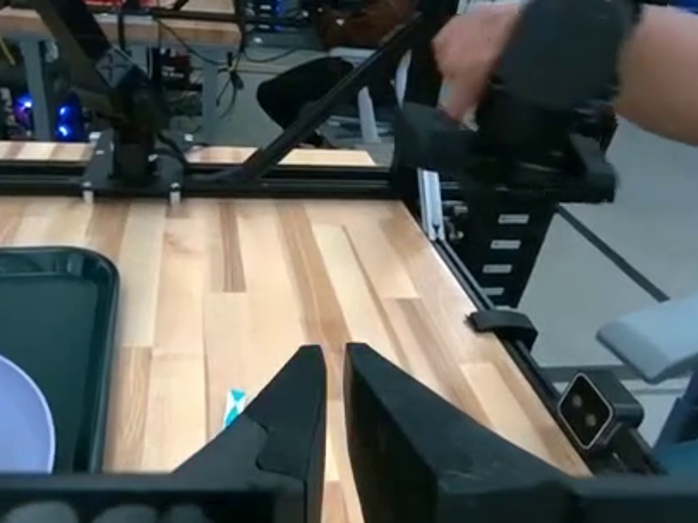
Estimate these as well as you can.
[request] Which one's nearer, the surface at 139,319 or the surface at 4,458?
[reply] the surface at 4,458
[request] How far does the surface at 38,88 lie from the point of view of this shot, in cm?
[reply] 198.8 centimeters
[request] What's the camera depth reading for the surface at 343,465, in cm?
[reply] 39.1 centimeters
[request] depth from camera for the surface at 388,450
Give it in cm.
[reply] 7.5 centimeters
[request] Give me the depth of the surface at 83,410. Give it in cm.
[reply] 38.5 centimeters
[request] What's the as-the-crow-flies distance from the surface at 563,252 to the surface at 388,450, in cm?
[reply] 289.3 centimeters
